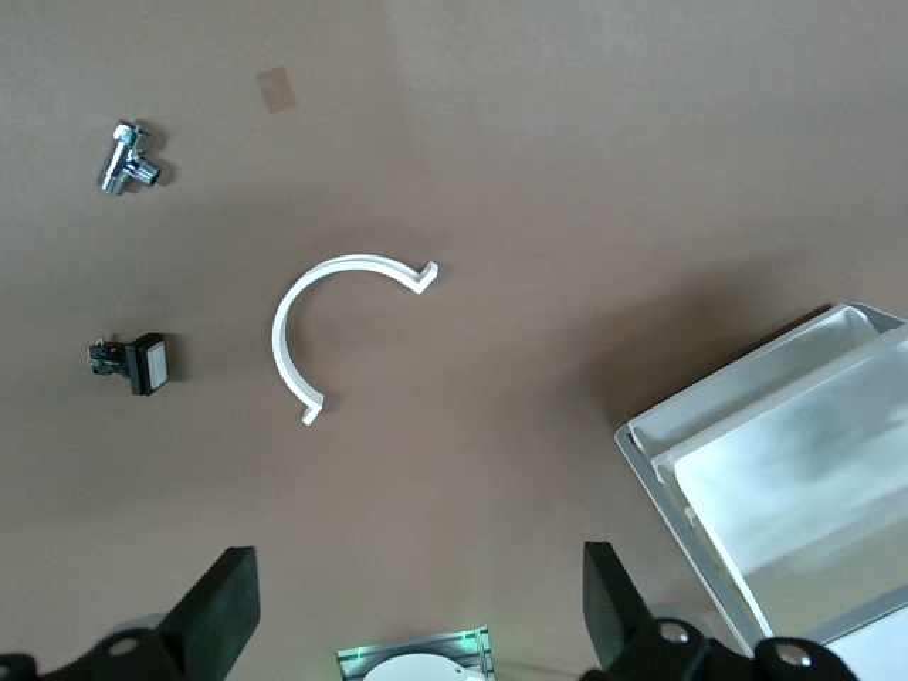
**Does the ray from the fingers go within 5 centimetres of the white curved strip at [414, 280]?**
no

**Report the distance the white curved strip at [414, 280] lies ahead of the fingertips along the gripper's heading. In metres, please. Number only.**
0.334

